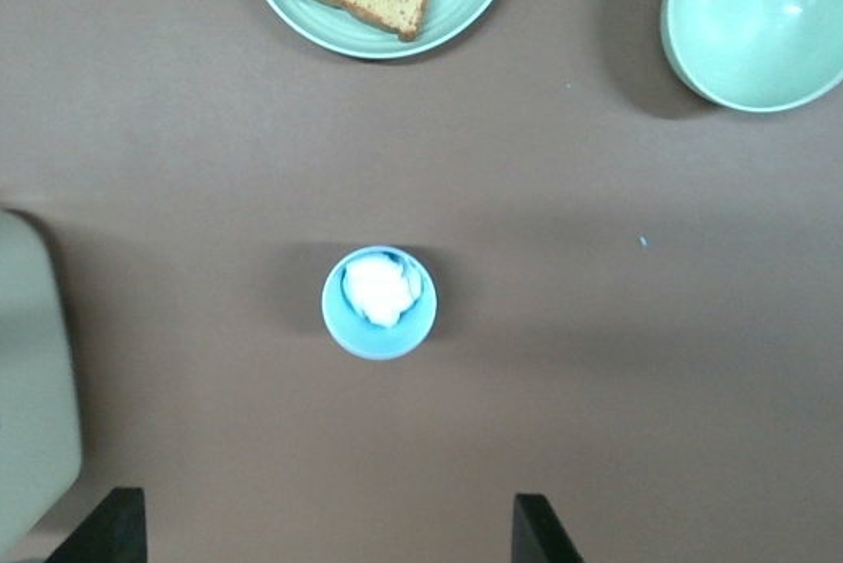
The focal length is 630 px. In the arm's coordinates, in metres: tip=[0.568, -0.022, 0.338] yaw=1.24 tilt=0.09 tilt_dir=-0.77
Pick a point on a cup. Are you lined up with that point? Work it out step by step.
Cup: pixel (381, 304)
Where the gripper would land: (371, 302)
Error right in the image ≈ 0.007 m
Error up in the image ≈ -0.001 m
Image right, in the arm's axes = (cos(yaw), sin(yaw)) = (cos(1.24), sin(1.24)) = (0.325, 0.946)
Image up, in the arm's axes = (-sin(yaw), cos(yaw)) = (-0.946, 0.325)
Move = error right × image right + error up × image up = 0.007 × (0.325, 0.946) + (-0.001) × (-0.946, 0.325) = (0.003, 0.006) m
Goal = tip + move = (0.568, -0.022) + (0.003, 0.006) = (0.571, -0.016) m
Distance to move = √(0.003² + 0.006²) = 0.007 m
Lined up (within 0.02 m)? 0.007 < 0.02, so yes
